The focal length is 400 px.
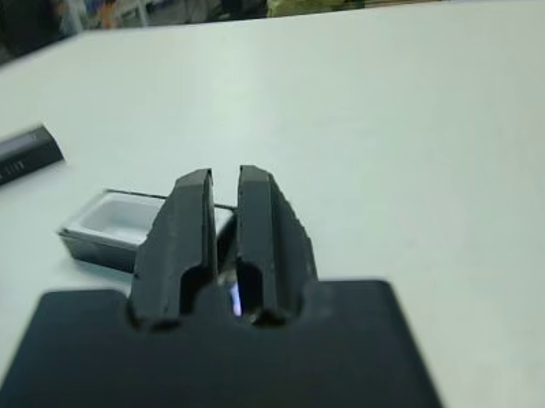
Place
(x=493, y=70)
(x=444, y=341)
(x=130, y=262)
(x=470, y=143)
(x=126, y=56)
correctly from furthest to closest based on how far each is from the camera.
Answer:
(x=126, y=56), (x=493, y=70), (x=470, y=143), (x=130, y=262), (x=444, y=341)

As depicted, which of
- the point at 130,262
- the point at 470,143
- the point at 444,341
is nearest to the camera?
the point at 444,341

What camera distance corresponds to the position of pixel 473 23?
48.7 cm

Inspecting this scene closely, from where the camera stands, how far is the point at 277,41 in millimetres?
569

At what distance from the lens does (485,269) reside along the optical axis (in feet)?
0.649

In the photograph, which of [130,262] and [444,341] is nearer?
[444,341]

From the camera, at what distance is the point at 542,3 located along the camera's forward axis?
50.3 centimetres

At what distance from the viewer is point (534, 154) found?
264mm

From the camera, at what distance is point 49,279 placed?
23.3 centimetres

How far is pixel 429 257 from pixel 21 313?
218 mm

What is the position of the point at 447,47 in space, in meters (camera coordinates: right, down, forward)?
(0.181, -0.164, 0.442)

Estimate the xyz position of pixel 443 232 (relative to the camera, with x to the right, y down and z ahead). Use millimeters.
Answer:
(87, 15, 221)

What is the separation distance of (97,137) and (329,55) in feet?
0.927

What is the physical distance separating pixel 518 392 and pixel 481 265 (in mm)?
62

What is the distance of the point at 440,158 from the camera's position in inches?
10.89

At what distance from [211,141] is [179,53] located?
33.0 cm

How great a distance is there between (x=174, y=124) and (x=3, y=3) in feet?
6.375

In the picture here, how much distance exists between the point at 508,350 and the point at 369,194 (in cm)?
11.5

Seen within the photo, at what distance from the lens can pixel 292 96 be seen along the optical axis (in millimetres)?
402

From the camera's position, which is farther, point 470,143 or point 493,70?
point 493,70

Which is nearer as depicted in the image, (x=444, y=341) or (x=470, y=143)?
(x=444, y=341)

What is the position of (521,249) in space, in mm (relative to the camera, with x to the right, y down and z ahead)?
(116, 21, 205)

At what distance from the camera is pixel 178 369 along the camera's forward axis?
5.1cm
